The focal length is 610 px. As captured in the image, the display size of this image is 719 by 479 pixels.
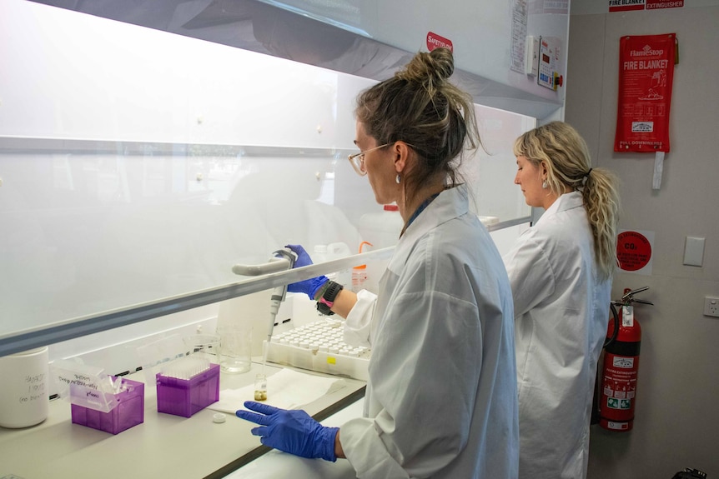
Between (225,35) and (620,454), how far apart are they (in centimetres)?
280

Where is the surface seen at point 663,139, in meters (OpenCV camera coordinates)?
(1.39, -0.46, 2.79)

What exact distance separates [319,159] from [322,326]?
553 millimetres

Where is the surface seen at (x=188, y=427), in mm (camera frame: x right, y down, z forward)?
(-369, 406, 1313)

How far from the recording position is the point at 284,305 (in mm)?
2125

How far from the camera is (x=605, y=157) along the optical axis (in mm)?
2941

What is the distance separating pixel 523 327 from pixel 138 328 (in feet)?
3.55

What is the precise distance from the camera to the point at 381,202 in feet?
3.93

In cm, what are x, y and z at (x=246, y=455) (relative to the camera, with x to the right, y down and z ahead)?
(-22, 43, 121)

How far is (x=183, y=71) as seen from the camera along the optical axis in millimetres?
1237

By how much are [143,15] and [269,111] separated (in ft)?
1.86

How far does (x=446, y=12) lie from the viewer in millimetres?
1557

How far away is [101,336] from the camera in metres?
1.51

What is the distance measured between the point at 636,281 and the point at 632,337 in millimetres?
342

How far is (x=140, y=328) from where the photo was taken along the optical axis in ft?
5.30

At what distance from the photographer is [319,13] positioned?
1122mm

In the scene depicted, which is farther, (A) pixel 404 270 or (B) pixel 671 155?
(B) pixel 671 155

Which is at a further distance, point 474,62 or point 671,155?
point 671,155

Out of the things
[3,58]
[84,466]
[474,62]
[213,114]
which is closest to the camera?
[3,58]

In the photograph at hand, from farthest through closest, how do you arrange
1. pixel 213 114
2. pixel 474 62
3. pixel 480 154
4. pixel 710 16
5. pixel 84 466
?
pixel 710 16 → pixel 480 154 → pixel 474 62 → pixel 213 114 → pixel 84 466

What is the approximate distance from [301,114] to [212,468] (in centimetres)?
90

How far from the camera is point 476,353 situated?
39.2 inches

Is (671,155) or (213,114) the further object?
(671,155)
